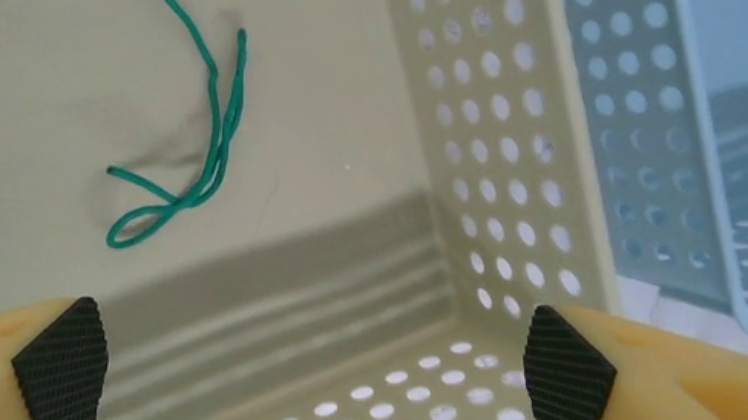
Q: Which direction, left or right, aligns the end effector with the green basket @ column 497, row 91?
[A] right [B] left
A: A
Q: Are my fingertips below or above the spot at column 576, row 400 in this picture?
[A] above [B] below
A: A
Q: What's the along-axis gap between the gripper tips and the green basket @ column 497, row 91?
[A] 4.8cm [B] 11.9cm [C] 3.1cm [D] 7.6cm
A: B
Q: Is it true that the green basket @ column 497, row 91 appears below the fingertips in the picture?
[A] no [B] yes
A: A
